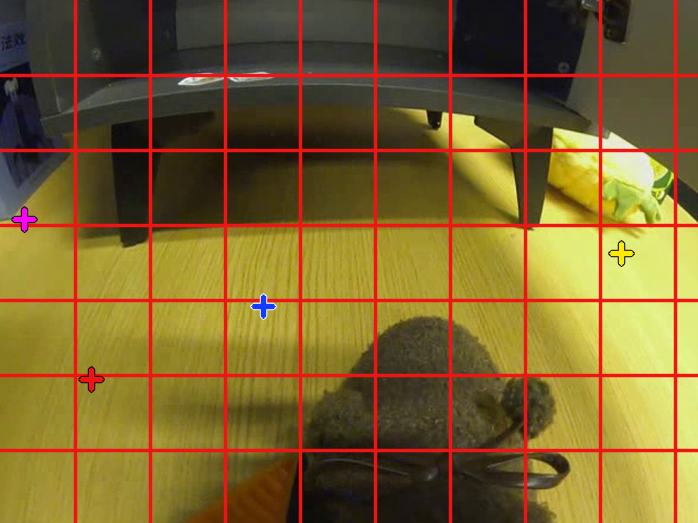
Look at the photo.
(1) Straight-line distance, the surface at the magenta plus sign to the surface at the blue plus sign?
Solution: About 294 mm.
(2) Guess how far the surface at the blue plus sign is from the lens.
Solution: About 226 mm.
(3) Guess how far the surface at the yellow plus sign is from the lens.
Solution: About 311 mm.
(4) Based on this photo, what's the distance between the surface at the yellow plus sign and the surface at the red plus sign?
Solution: About 434 mm.
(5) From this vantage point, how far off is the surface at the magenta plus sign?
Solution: About 292 mm.
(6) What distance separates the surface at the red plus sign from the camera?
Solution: About 173 mm.
